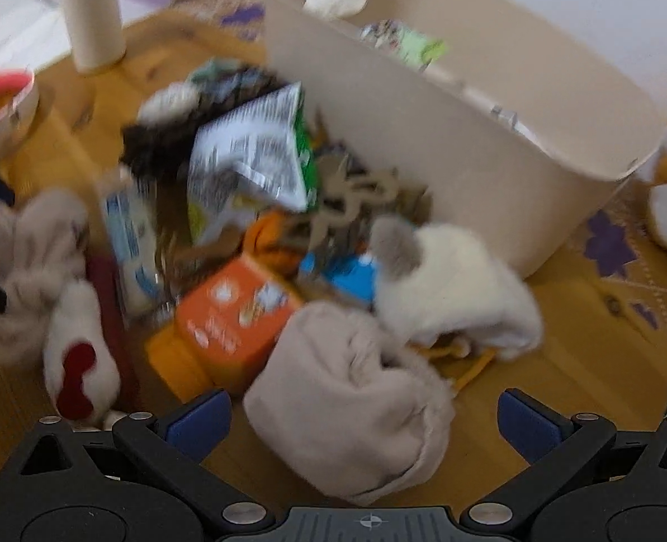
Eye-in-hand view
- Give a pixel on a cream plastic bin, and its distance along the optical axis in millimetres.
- (429, 99), 202 mm
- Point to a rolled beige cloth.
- (345, 406)
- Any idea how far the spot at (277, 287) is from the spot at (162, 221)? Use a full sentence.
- In the real scene, the spot at (277, 287) and the spot at (162, 221) are separated by 116 mm, point to point.
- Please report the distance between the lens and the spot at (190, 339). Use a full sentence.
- Looking through the camera, the spot at (190, 339) is about 193 mm away.
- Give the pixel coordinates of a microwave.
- I can't see the microwave here.
